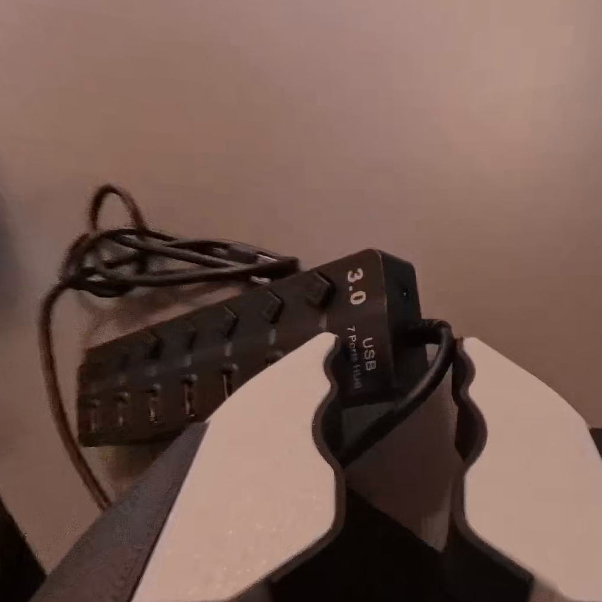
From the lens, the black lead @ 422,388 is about 0.130 metres away.
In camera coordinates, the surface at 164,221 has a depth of 0.270 metres.
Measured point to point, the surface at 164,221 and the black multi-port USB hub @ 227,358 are 0.115 metres apart.
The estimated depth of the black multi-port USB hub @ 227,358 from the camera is 0.179 metres.
